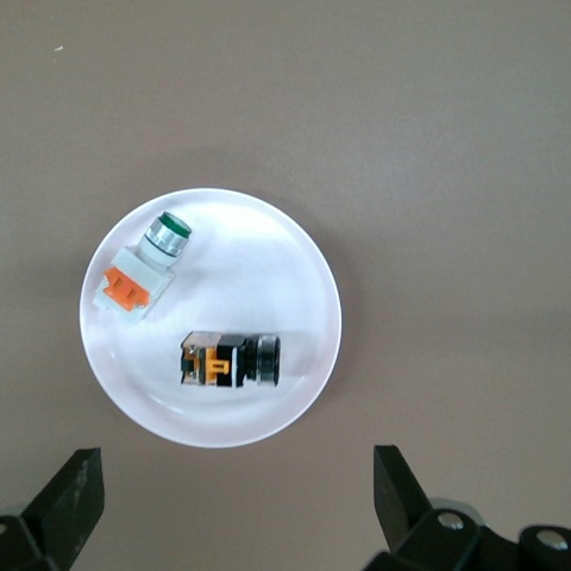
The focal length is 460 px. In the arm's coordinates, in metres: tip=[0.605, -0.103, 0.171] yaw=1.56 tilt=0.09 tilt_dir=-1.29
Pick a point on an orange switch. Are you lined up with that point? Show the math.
Orange switch: pixel (231, 362)
Where the gripper would land: (269, 344)
Gap right in the image ≈ -0.025 m
Gap up in the image ≈ -0.009 m
Image right, in the arm's axes = (cos(yaw), sin(yaw)) = (cos(1.56), sin(1.56)) = (0.011, 1.000)
Image up, in the arm's axes = (-sin(yaw), cos(yaw)) = (-1.000, 0.011)
Move = gap right × image right + gap up × image up = -0.025 × (0.011, 1.000) + (-0.009) × (-1.000, 0.011) = (0.009, -0.025) m
Goal = tip + move = (0.605, -0.103) + (0.009, -0.025) = (0.614, -0.128) m
Length of the move = √(0.009² + (-0.025)²) = 0.027 m
Lined up (within 0.02 m)? 0.027 ≥ 0.02, so no
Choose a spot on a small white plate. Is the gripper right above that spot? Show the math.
Small white plate: pixel (284, 244)
Where the gripper would land: (269, 344)
Gap right in the image ≈ 0.009 m
Gap up in the image ≈ 0.066 m
Image right, in the arm's axes = (cos(yaw), sin(yaw)) = (cos(1.56), sin(1.56)) = (0.011, 1.000)
Image up, in the arm's axes = (-sin(yaw), cos(yaw)) = (-1.000, 0.011)
Move = gap right × image right + gap up × image up = 0.009 × (0.011, 1.000) + 0.066 × (-1.000, 0.011) = (-0.066, 0.010) m
Goal = tip + move = (0.605, -0.103) + (-0.066, 0.010) = (0.539, -0.093) m
Length of the move = √((-0.066)² + 0.010²) = 0.067 m
Lined up (within 0.02 m)? 0.067 ≥ 0.02, so no
